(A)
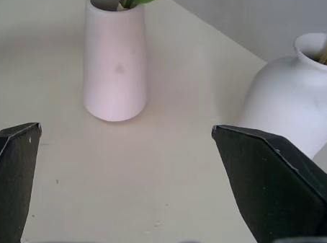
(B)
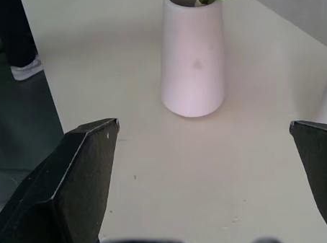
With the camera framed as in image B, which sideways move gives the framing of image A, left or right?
Right.

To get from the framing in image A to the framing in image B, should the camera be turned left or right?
Left.

